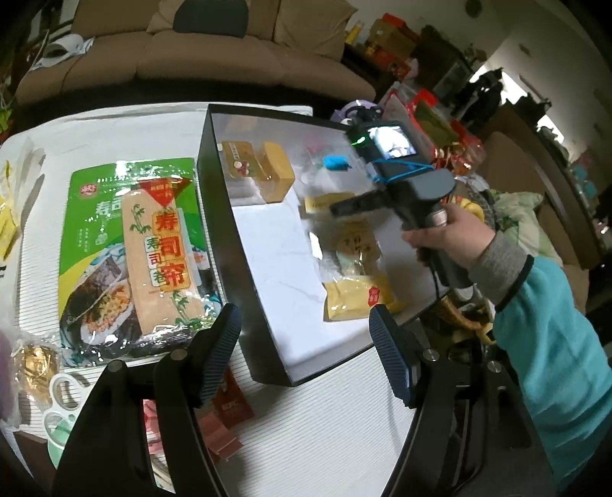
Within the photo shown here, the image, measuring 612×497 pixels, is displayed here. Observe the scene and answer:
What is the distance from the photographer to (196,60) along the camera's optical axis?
0.591 metres

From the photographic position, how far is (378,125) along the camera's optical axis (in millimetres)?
250

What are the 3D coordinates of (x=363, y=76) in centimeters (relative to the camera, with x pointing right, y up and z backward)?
(37.2, 106.1, -115.7)

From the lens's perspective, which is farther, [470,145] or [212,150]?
[470,145]

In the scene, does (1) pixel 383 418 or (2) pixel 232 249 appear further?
(1) pixel 383 418

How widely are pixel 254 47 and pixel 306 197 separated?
0.985 metres

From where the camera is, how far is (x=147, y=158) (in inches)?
11.77

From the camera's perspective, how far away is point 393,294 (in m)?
0.379

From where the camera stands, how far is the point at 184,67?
0.580m

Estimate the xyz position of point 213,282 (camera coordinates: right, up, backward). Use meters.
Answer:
(-0.106, -0.041, -0.264)

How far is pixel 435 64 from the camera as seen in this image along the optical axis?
1.443m

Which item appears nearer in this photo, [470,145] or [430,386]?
[430,386]

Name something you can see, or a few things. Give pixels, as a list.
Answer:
- box (244, 245)

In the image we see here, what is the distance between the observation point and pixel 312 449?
0.688ft

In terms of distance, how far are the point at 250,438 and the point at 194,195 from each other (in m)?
0.319

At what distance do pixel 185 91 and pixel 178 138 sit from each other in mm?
563

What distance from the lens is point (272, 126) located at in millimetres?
317

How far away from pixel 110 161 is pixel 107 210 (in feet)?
0.338
